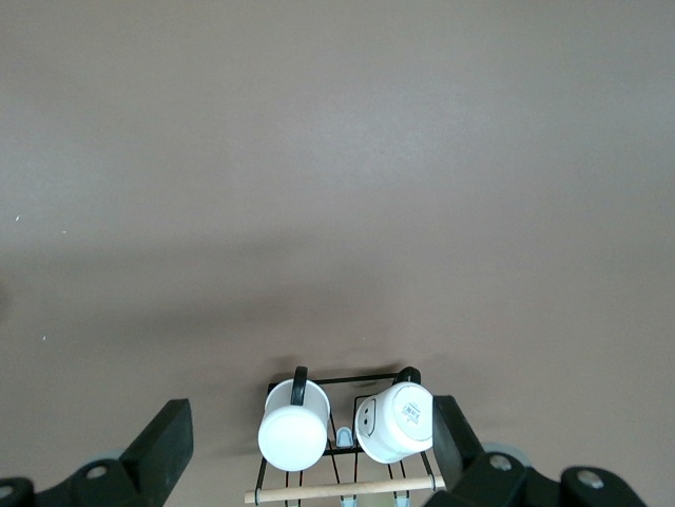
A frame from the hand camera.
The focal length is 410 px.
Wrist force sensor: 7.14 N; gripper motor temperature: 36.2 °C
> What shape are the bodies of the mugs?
Roughly cylindrical
> The spot at pixel (x=213, y=296) from the mug rack seen at (x=344, y=438), distance? Roughly is fine.
~0.28 m
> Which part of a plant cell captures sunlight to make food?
The chloroplast
> What's the depth of the spot at pixel (x=103, y=101) in this frame? Roughly is fine.
~0.57 m
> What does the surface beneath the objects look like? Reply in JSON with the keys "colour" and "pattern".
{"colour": "greyish beige", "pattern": "plain"}
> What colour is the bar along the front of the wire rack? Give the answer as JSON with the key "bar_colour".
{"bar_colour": "light beige"}
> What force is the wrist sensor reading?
The wrist sensor is reading a force of 7.14 N.
